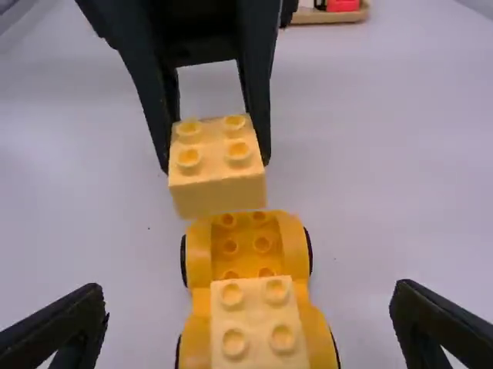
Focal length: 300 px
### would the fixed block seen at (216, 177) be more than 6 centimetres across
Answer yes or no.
No.

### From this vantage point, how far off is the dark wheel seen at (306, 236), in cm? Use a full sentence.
Measured from the camera, the dark wheel seen at (306, 236) is 15.0 centimetres away.

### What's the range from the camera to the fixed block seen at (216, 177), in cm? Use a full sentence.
The camera is separated from the fixed block seen at (216, 177) by 9.8 centimetres.

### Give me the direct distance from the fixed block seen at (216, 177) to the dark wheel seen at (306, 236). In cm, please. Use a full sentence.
A string stretched from the fixed block seen at (216, 177) to the dark wheel seen at (306, 236) would measure 7.0 centimetres.

